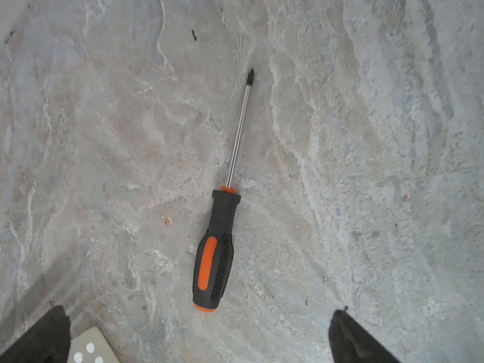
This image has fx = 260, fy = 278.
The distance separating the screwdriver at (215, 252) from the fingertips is 119 mm.
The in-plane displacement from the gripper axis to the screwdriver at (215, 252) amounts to 6 mm to the right and 64 mm down.
